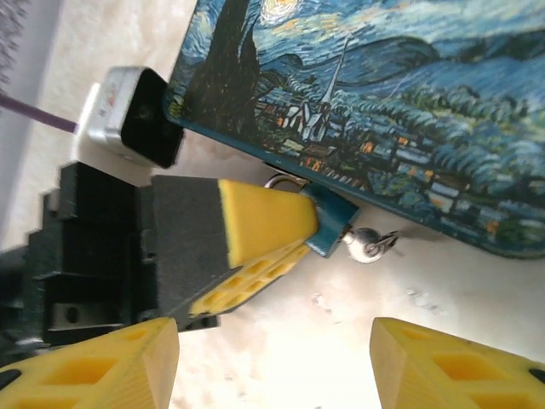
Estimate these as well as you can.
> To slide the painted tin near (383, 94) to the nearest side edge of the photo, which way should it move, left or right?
Right.
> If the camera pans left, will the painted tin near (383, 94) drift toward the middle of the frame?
No.
